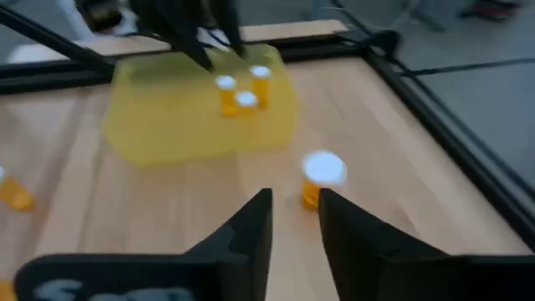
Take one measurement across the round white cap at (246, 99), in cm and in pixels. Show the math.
Physical size ≈ 2.9 cm
Edge pixels: (236, 99), (257, 99)
Size in the image = 257 − 236 = 21 px
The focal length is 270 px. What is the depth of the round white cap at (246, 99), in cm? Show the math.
Depth = focal length × physical size ÷ size in the image = 270 × 2.9 ÷ 21 = 37.3 cm
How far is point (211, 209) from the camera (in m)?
0.329
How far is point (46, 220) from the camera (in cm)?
31.5
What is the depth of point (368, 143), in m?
0.406
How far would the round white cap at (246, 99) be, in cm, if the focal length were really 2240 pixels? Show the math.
Depth = focal length × physical size ÷ size in the image = 2240 × 2.9 ÷ 21 = 309.3 cm
